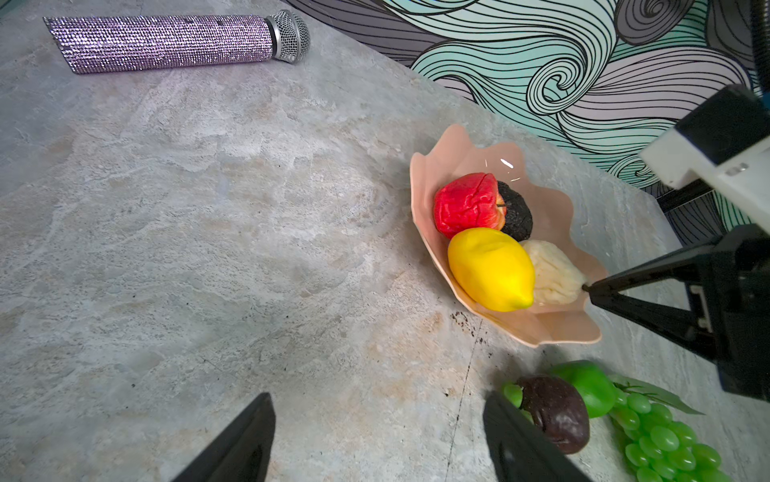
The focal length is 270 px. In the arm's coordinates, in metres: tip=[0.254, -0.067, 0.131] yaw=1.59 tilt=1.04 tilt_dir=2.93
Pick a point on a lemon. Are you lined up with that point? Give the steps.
Lemon: pixel (490, 265)
Going straight down, the gripper lands at: (311, 413)
Gap right in the image ≈ 0.127 m
Gap up in the image ≈ 0.101 m
Image right, in the arm's axes = (cos(yaw), sin(yaw)) = (cos(1.59), sin(1.59)) = (-0.019, 1.000)
Image up, in the arm's axes = (-sin(yaw), cos(yaw)) = (-1.000, -0.019)
Move = gap right * image right + gap up * image up = 0.127 * (-0.019, 1.000) + 0.101 * (-1.000, -0.019) = (-0.103, 0.125) m
Target = tip + move = (0.254, -0.067) + (-0.103, 0.125) = (0.151, 0.058) m
Length of the move = sqrt((-0.103)^2 + 0.125^2) = 0.162 m
Lined up (within 0.02 m)? 0.162 >= 0.02, so no
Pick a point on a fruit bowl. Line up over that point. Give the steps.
Fruit bowl: pixel (546, 323)
Going straight down, the gripper lands at: (311, 413)
Gap right in the image ≈ 0.208 m
Gap up in the image ≈ 0.069 m
Image right, in the arm's axes = (cos(yaw), sin(yaw)) = (cos(1.59), sin(1.59)) = (-0.019, 1.000)
Image up, in the arm's axes = (-sin(yaw), cos(yaw)) = (-1.000, -0.019)
Move = gap right * image right + gap up * image up = 0.208 * (-0.019, 1.000) + 0.069 * (-1.000, -0.019) = (-0.073, 0.207) m
Target = tip + move = (0.254, -0.067) + (-0.073, 0.207) = (0.181, 0.140) m
Length of the move = sqrt((-0.073)^2 + 0.207^2) = 0.219 m
Lined up before moving (within 0.02 m)? 0.219 >= 0.02, so no
